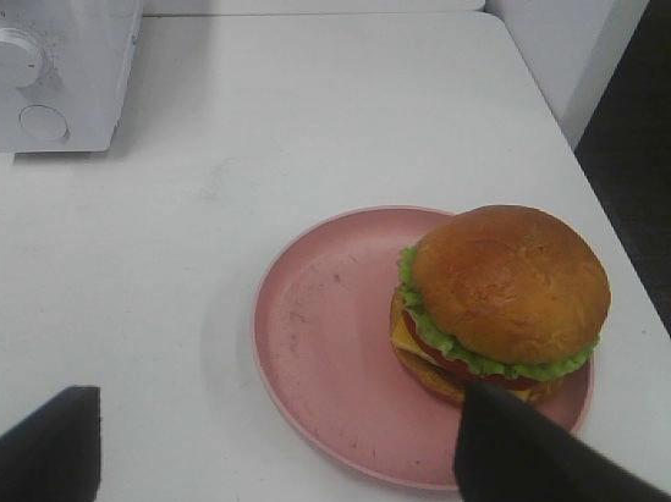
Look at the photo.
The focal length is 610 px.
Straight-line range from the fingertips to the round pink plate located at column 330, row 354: 274 mm.
